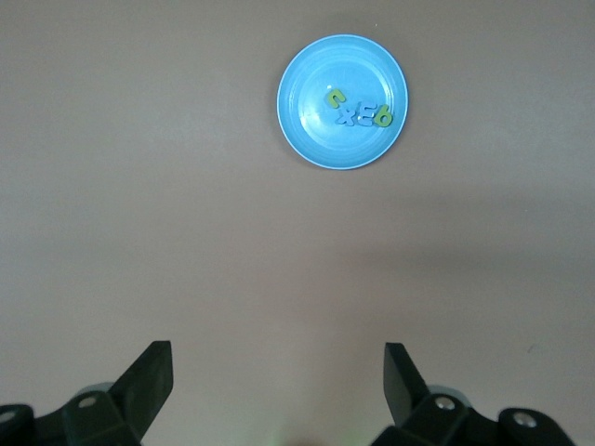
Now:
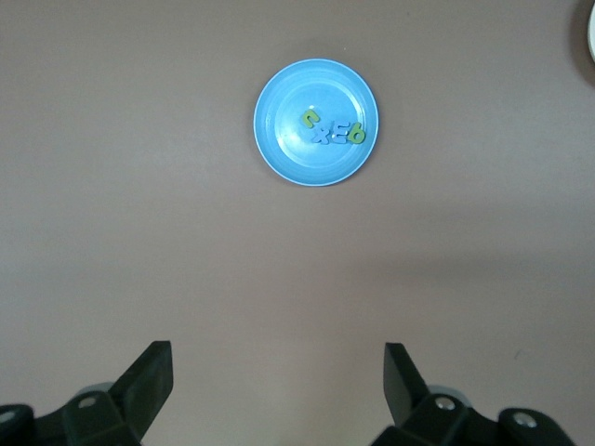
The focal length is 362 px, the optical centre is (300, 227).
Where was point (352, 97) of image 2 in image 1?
[382, 77]
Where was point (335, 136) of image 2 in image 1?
[360, 117]
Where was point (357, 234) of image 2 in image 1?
[377, 221]
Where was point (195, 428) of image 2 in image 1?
[203, 408]
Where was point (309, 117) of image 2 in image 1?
[334, 97]
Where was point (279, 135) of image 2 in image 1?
[302, 114]
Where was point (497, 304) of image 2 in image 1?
[515, 298]
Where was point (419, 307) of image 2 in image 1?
[436, 297]
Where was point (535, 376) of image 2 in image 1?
[548, 372]
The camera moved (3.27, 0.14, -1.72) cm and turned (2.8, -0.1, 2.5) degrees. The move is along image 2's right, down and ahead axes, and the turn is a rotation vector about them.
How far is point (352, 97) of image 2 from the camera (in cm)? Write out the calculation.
Same point in image 1: (382, 77)
Lens distortion: small
Corrected for the turn = (382, 77) rotated by (-2.8, 0.1, -2.5) degrees = (375, 94)
Parallax in x = 375 − 352 = 23 px
Pixels from centre = 375 − 300 = 75 px
Depth = (focal length × move right − pixels from centre × move ahead) / parallax = (362 × 3.27 − 75 × (-1.72)) / 23 = (1183.74 − (-129)) / 23 = 1312.74 / 23 = 57.1 cm
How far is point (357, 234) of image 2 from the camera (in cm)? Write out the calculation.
Same point in image 1: (377, 221)
Lens distortion: small
Corrected for the turn = (377, 221) rotated by (-2.8, 0.1, -2.5) degrees = (378, 235)
Parallax in x = 378 − 357 = 21 px
Pixels from centre = 378 − 300 = 78 px
Depth = (focal length × move right − pixels from centre × move ahead) / parallax = (362 × 3.27 − 78 × (-1.72)) / 21 = (1183.74 − (-134.16)) / 21 = 1317.9 / 21 = 62.8 cm
